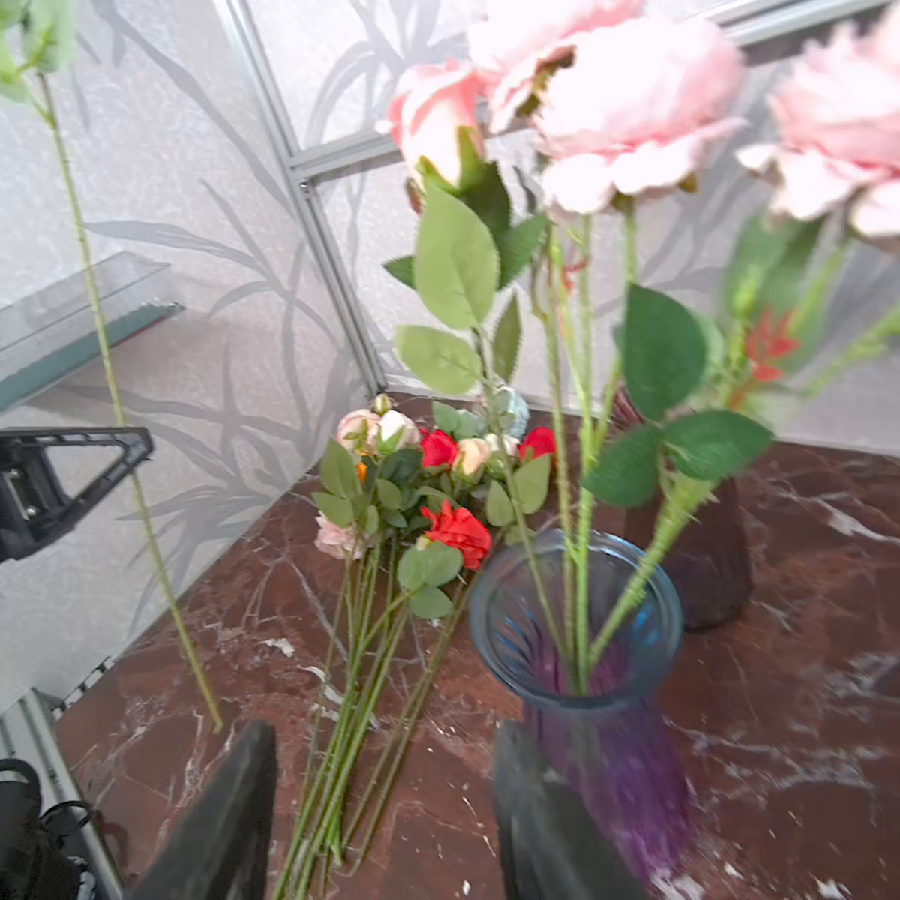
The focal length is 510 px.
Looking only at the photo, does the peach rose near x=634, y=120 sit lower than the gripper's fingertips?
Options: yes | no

no

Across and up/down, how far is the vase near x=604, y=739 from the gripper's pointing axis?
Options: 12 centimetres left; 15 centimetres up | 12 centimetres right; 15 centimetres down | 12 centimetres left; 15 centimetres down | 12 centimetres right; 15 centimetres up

12 centimetres right; 15 centimetres down

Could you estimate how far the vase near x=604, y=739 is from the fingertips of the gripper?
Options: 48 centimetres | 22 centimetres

22 centimetres

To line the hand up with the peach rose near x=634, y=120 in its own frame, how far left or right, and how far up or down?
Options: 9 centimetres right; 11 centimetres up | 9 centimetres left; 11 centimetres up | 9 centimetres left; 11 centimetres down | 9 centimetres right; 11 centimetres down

9 centimetres right; 11 centimetres up

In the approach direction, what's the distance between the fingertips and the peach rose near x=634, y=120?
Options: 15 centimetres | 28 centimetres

15 centimetres

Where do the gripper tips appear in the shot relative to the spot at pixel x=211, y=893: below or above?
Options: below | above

above

